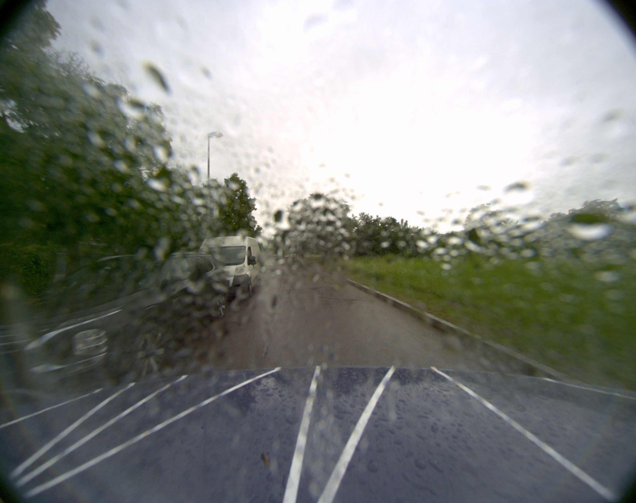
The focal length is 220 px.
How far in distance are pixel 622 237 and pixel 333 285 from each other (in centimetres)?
3098

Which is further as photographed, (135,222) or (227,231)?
(227,231)

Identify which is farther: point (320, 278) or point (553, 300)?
point (320, 278)

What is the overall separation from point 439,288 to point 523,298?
2.03 metres

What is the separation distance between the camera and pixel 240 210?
14406mm

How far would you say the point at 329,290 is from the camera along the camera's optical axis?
33.4 feet

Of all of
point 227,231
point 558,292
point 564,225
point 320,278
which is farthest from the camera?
point 564,225

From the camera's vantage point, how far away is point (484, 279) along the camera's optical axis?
26.0 feet

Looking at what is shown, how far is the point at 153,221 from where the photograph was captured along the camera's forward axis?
574 centimetres

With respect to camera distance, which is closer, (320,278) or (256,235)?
(320,278)

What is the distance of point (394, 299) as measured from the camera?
23.2ft

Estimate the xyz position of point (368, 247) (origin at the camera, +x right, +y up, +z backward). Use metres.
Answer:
(6.01, 0.83, -27.01)

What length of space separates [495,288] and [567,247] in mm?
25922

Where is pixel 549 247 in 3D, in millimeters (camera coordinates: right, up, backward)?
(24715, 737, -23934)

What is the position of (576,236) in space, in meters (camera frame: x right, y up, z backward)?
(26.04, 1.79, -22.61)

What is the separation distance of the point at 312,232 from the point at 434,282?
20073mm

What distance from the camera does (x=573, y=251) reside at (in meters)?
23.5

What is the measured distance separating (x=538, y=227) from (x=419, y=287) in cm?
2869

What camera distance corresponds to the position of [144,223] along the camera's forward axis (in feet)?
17.4

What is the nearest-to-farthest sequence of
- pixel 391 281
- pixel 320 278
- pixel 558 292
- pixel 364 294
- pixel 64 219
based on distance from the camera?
pixel 64 219, pixel 558 292, pixel 364 294, pixel 391 281, pixel 320 278

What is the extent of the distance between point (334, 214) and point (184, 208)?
1804cm

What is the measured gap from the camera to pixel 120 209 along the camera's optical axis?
467cm

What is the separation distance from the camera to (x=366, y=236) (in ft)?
94.5
